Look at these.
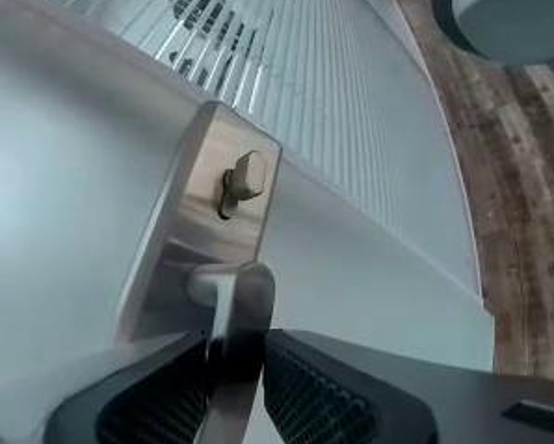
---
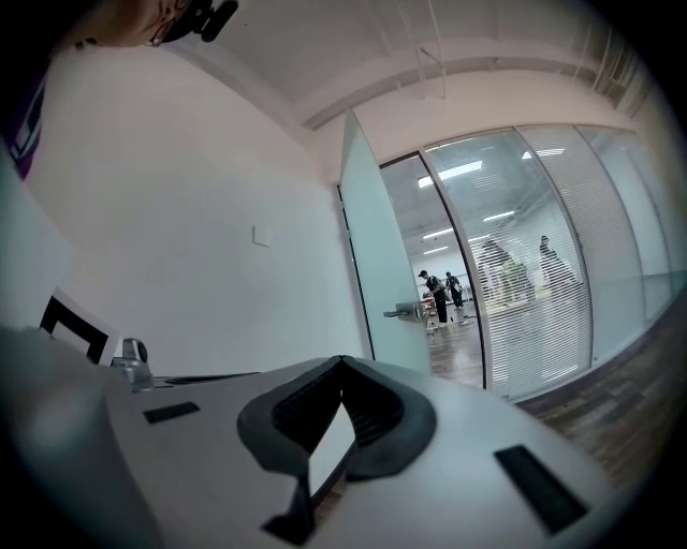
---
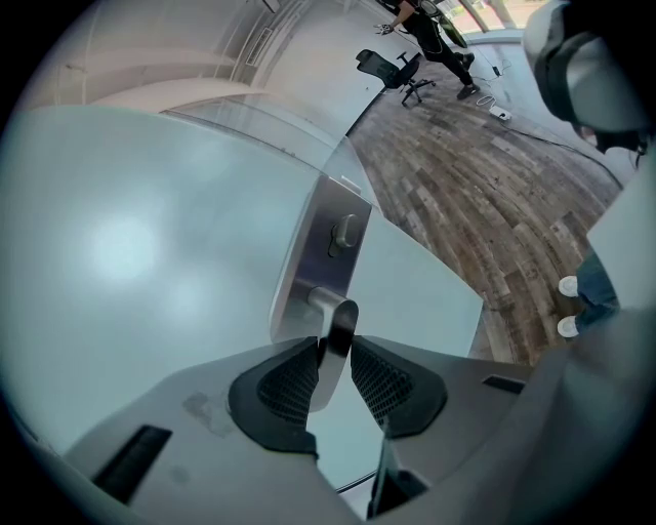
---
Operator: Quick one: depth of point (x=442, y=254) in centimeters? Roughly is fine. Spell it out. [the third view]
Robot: ninety-four centimetres
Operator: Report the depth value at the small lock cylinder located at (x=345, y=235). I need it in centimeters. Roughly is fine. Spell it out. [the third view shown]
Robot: fourteen centimetres
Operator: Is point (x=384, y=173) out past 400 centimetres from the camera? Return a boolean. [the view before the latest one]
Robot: false
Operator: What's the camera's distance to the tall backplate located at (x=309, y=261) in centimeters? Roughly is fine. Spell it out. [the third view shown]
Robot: fourteen centimetres
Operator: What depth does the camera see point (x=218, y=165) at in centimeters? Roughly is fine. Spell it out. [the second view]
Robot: fifty-three centimetres
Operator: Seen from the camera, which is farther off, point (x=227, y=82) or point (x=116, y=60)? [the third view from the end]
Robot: point (x=227, y=82)
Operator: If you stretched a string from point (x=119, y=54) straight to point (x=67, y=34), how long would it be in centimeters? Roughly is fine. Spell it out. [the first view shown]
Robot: five centimetres
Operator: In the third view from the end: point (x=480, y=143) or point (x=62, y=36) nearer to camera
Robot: point (x=62, y=36)
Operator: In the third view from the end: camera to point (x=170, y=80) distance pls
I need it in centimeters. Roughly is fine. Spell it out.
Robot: twenty-three centimetres
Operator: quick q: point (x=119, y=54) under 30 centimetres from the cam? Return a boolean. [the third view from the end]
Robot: true
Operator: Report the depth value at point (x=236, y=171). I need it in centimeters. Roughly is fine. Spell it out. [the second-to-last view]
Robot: sixty-two centimetres
